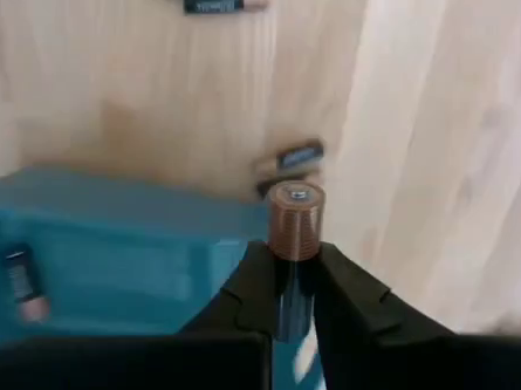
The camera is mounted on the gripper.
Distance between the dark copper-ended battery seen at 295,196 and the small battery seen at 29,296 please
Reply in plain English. Roughly 228 millimeters in a straight line.
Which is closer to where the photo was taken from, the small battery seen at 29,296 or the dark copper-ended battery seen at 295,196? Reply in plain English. The closer one is the dark copper-ended battery.
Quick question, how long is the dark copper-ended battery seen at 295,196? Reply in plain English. I make the dark copper-ended battery seen at 295,196 about 20 millimeters.
